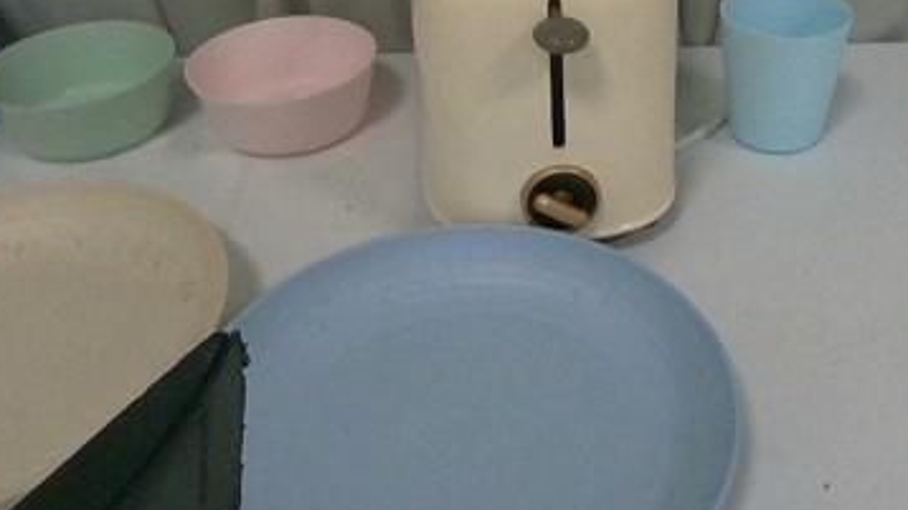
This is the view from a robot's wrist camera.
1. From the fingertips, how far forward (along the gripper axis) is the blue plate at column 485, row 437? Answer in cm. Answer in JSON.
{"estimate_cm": 21.7}
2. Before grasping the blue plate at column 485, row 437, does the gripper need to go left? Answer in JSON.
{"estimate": true}
